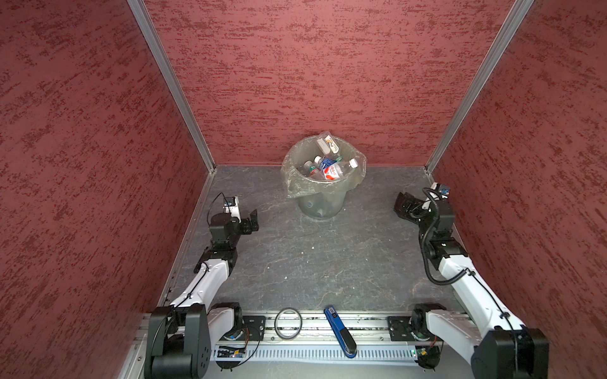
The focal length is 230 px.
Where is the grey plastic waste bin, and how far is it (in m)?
(321, 200), 0.916 m
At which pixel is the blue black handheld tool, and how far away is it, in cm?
(346, 338), 72.5 cm
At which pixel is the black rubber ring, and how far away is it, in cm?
(278, 315), 77.2 cm
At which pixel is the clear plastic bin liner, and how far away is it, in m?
(297, 183), 0.820 m
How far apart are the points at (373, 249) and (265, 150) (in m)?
0.712
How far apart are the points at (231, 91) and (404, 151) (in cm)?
87.7
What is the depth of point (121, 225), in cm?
68.2
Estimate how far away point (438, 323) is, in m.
0.605
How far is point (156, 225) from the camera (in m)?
0.841
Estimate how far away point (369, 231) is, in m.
0.995
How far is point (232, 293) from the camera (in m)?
0.834
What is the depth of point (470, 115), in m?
0.966
